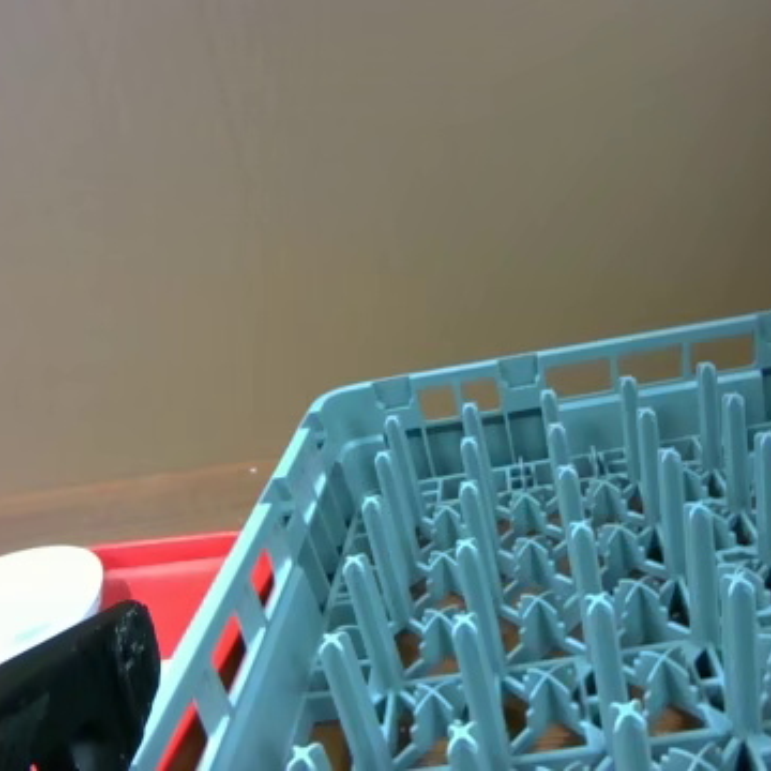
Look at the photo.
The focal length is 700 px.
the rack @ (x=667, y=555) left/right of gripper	right
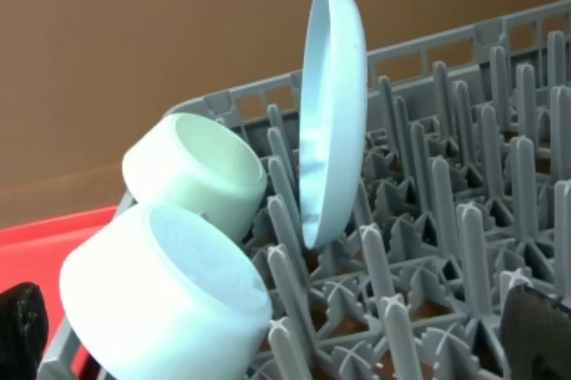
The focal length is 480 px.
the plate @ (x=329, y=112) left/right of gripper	right
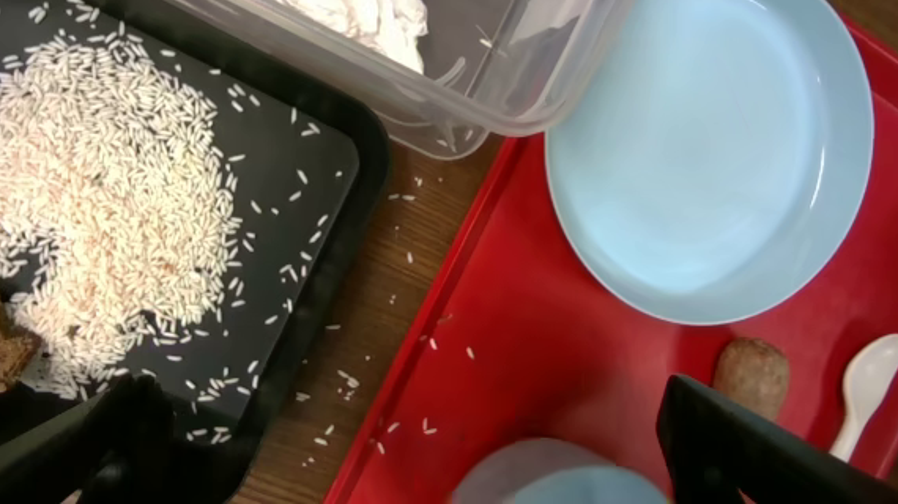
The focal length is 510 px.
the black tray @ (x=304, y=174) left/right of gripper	left
